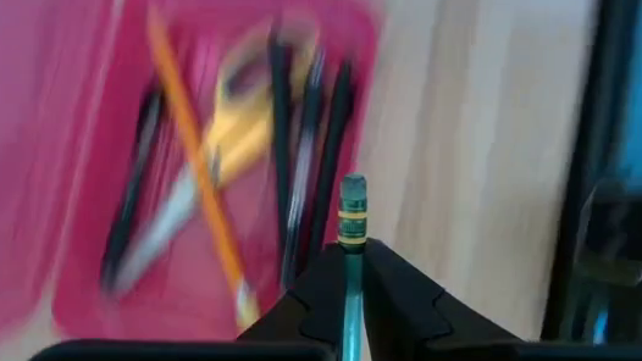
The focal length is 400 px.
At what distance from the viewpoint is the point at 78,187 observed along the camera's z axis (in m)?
0.226

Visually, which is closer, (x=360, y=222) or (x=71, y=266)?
(x=360, y=222)

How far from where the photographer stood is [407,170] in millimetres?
239

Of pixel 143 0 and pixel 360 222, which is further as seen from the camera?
pixel 143 0

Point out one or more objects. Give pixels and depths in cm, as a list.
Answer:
- green pencil (353,228): 9.7 cm

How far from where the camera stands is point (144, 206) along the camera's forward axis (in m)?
0.229

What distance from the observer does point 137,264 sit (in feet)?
0.716

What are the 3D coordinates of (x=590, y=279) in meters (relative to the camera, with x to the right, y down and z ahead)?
(0.150, 0.056, 0.225)

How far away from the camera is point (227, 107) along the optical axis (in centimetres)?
22.6

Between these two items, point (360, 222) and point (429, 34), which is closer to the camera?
point (360, 222)

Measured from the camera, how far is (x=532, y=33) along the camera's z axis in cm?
24.9

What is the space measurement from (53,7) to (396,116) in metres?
0.224

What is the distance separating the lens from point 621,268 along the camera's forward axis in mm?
205

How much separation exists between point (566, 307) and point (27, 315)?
12.42 inches

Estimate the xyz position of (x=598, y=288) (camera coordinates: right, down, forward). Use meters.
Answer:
(0.152, 0.060, 0.223)

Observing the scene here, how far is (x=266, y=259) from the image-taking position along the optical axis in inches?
9.04

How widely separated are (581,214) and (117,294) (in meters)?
0.269

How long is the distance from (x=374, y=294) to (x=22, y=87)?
10.34 inches
